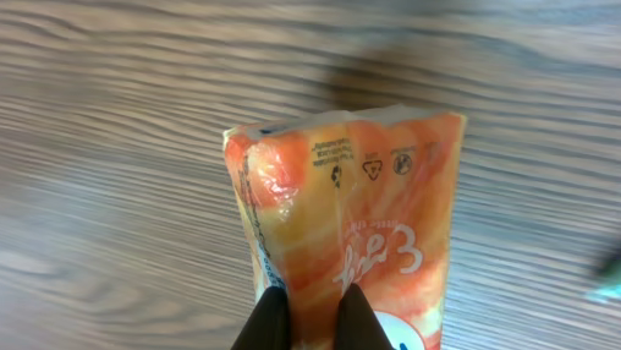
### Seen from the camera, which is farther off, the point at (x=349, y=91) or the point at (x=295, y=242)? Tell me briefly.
The point at (x=349, y=91) is the more distant one.

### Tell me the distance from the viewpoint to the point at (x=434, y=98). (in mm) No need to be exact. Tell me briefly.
The depth is 151 mm.

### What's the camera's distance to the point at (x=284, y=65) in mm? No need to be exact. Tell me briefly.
Roughly 164 mm.

